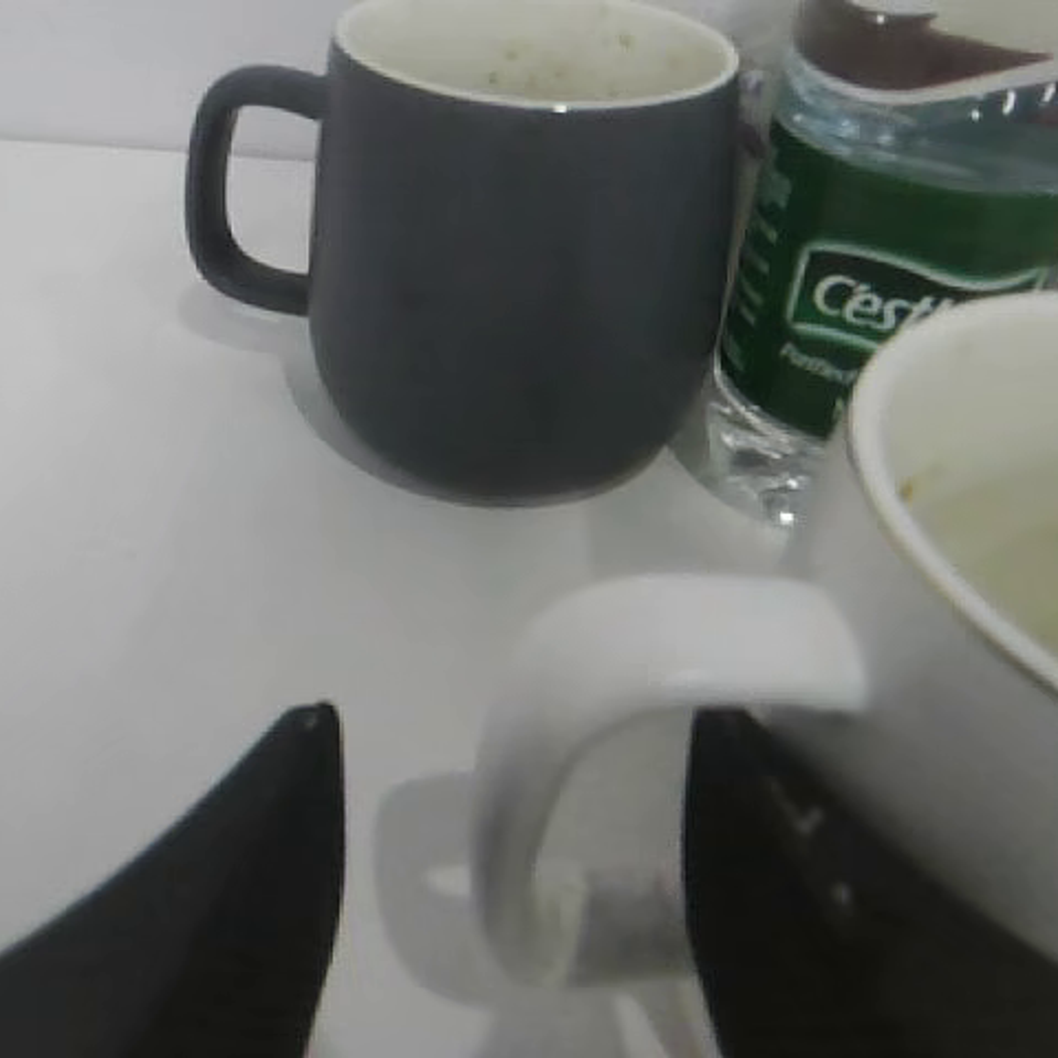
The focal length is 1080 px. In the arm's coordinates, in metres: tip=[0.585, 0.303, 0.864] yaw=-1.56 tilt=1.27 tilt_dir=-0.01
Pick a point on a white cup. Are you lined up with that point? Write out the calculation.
White cup: pixel (1017, 664)
Where the gripper would land if lowered vertically: (483, 974)
Error right in the picture ≈ 0.034 m
Error up in the picture ≈ -0.018 m (measured parallel to the ground, though from here the point appears above the landing spot)
Picture right, in the arm's axes = (cos(yaw), sin(yaw)) = (cos(-1.56), sin(-1.56)) = (0.011, -1.000)
Picture up, in the arm's axes = (-sin(yaw), cos(yaw)) = (1.000, 0.011)
Move = error right × picture right + error up × picture up = 0.034 × (0.011, -1.000) + (-0.018) × (1.000, 0.011) = (-0.018, -0.034) m
Target = tip + move = (0.585, 0.303) + (-0.018, -0.034) = (0.567, 0.269) m
Length of the move = √((-0.018)² + (-0.034)²) = 0.038 m
Lined up (within 0.02 m)? 0.038 ≥ 0.02, so no
